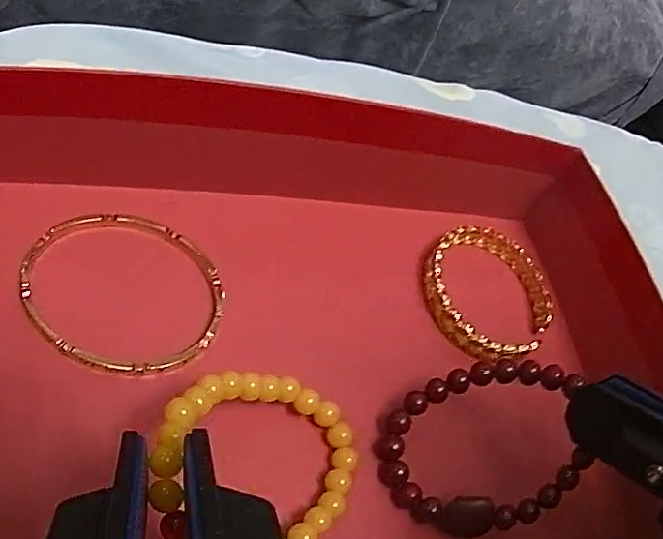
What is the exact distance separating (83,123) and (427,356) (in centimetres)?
13.5

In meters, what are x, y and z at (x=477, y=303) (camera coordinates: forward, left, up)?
(0.225, -0.057, -0.012)

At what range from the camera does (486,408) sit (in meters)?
0.199

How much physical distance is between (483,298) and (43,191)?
0.165 meters

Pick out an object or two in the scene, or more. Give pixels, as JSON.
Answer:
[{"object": "yellow bead bracelet", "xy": [259, 454]}, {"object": "dark red bead bracelet", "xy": [472, 448]}]

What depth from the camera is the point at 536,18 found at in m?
0.795

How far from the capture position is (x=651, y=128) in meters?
1.045

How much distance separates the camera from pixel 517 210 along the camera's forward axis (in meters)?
0.258

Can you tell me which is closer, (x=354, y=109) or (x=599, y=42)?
(x=354, y=109)

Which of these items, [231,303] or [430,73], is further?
[430,73]

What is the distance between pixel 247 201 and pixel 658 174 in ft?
1.058

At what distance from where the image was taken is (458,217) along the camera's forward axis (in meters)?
0.248

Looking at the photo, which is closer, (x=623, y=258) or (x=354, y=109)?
(x=354, y=109)

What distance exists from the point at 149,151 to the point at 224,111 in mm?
28

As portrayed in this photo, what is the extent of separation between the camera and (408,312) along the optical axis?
210mm

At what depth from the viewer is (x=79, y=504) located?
8.6 cm

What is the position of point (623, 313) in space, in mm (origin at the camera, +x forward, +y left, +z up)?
(214, -117, -15)

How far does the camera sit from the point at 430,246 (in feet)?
0.763
